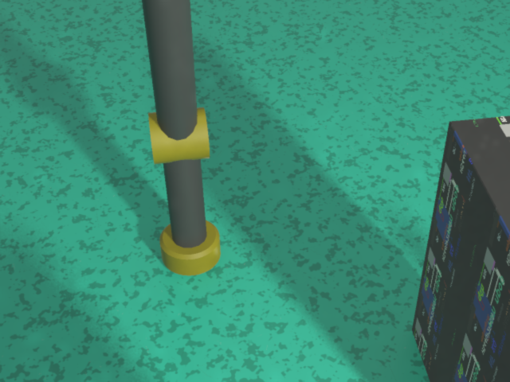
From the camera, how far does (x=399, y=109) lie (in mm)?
1167

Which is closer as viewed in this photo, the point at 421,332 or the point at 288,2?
the point at 421,332

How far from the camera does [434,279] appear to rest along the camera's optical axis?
0.755 metres

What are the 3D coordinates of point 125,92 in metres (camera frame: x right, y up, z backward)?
(-0.201, 0.152, -1.214)

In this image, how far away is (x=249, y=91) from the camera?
121.1 cm

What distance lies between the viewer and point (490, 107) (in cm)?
116.8

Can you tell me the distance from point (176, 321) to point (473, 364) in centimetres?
34.1

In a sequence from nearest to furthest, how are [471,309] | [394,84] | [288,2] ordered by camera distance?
[471,309] → [394,84] → [288,2]

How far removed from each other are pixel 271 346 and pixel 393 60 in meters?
0.609

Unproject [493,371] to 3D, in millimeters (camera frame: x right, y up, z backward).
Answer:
(190, -143, -623)

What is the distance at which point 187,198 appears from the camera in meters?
0.858

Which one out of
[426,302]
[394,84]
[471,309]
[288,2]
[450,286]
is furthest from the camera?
[288,2]

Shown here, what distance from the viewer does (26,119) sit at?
3.822 feet

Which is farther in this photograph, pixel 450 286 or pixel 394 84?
pixel 394 84

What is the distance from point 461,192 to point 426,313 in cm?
18.4

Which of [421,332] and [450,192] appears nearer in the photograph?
[450,192]

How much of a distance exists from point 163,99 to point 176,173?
0.349ft

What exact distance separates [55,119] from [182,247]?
0.374m

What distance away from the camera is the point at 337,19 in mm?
1374

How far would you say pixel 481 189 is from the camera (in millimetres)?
610

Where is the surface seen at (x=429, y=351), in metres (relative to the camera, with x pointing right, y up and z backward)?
(0.177, -0.163, -0.797)

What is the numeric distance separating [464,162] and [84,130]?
0.657 metres

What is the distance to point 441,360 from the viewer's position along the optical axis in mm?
757
